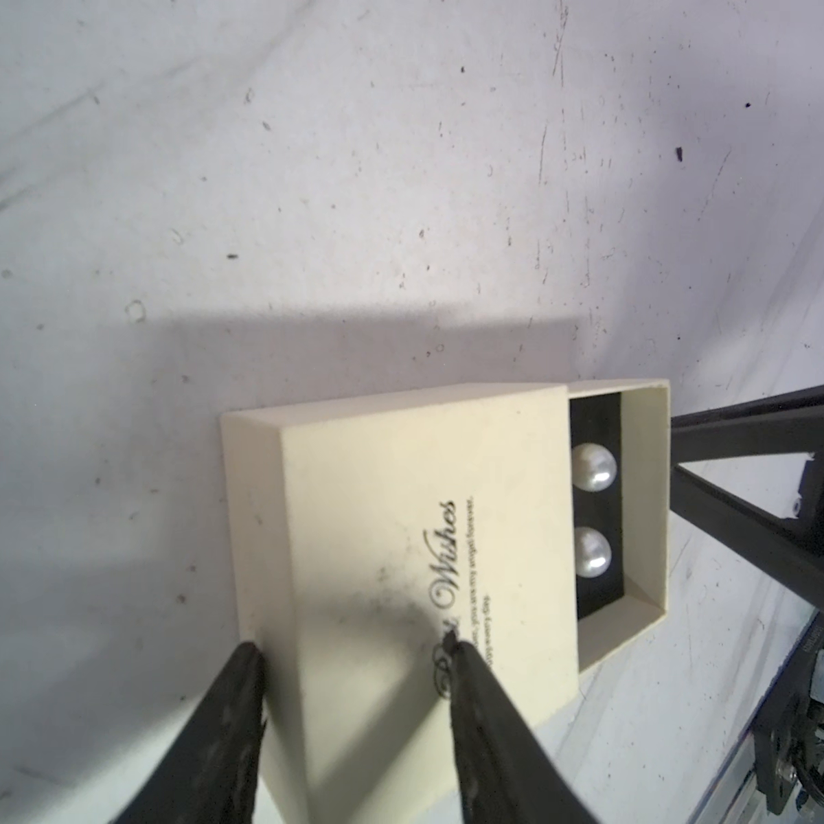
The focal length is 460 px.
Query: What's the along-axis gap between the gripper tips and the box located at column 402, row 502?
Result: 13 mm.
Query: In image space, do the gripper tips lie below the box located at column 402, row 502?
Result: Yes.
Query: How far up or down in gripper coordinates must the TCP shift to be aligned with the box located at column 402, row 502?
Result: Up: 30 mm.
